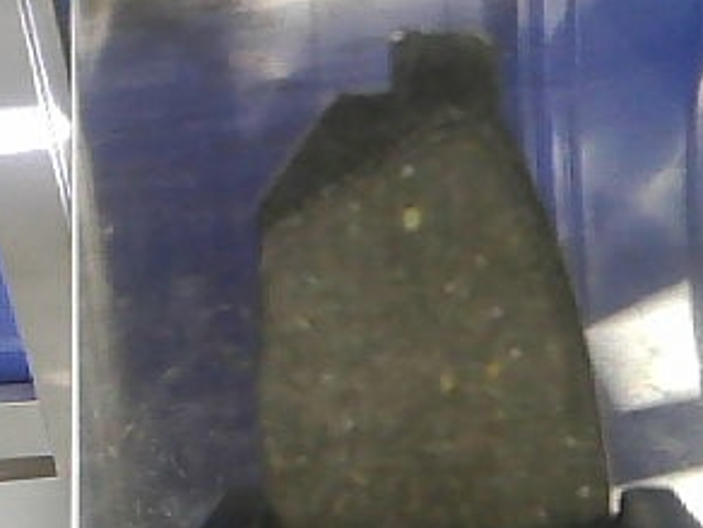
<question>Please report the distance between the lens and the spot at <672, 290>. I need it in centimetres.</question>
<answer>44.1 centimetres.</answer>
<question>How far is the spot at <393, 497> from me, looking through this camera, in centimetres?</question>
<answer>11.0 centimetres.</answer>
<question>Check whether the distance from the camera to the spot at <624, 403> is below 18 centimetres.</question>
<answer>No.</answer>
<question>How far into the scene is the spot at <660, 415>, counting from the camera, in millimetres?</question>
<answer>396 millimetres.</answer>
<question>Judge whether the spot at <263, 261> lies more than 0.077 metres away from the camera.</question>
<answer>Yes.</answer>
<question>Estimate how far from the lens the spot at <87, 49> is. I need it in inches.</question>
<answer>21.5 inches.</answer>
